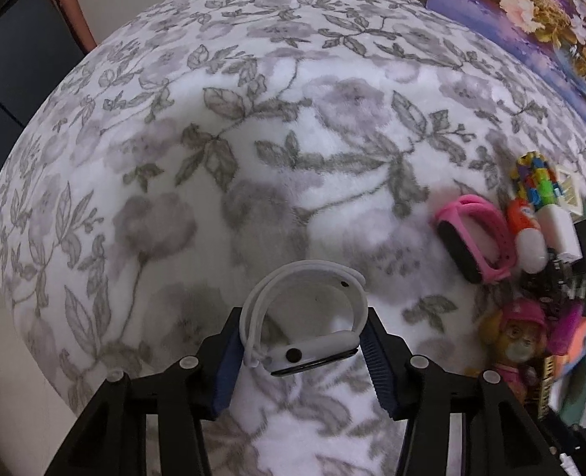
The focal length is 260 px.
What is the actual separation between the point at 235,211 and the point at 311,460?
0.152m

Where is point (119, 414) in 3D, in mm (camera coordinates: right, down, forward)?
(-49, 48, 46)

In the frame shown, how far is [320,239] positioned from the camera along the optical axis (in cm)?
14.1

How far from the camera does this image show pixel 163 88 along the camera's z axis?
189mm

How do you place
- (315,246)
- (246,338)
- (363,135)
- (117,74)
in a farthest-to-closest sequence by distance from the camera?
1. (117,74)
2. (363,135)
3. (315,246)
4. (246,338)

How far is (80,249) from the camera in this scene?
0.478 feet

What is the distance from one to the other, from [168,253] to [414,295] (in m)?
0.145

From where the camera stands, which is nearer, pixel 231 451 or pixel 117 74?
pixel 231 451

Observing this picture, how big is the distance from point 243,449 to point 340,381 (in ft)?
0.229

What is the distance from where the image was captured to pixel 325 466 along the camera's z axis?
10.2 cm

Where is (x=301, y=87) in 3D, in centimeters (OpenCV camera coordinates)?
(0.6, -11.8, 17.6)

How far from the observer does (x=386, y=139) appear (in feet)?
0.528

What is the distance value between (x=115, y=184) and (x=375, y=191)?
0.608 feet

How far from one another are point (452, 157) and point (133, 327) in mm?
246

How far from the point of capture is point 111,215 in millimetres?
152

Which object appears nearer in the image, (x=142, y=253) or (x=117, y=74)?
(x=142, y=253)

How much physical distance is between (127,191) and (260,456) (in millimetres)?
194

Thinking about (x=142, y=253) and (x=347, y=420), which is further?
(x=142, y=253)

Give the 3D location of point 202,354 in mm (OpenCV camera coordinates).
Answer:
(-32, 40, 79)

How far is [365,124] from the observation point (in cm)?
16.5

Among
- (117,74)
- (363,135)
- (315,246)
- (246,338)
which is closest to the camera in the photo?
(246,338)

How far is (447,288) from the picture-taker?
13.0 centimetres

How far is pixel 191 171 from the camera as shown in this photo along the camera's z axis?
0.158m
